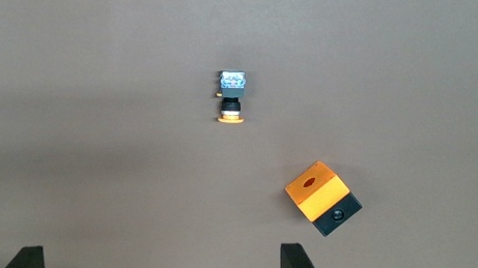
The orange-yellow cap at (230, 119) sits forty-four centimetres from the gripper's fingertips.
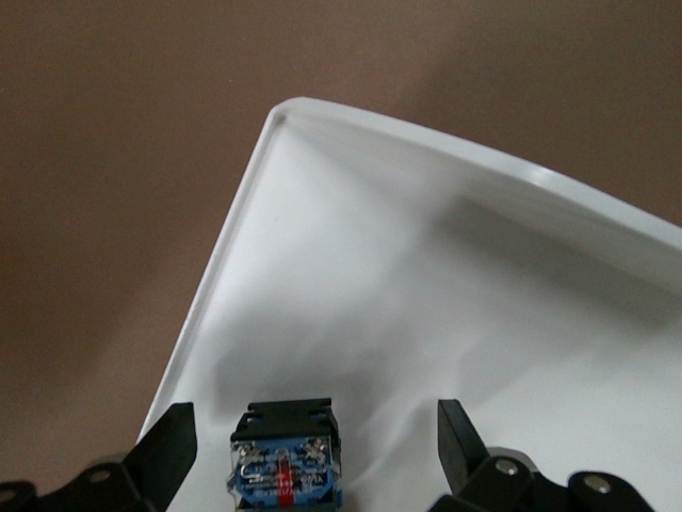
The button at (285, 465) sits three centimetres from the gripper's fingertips.
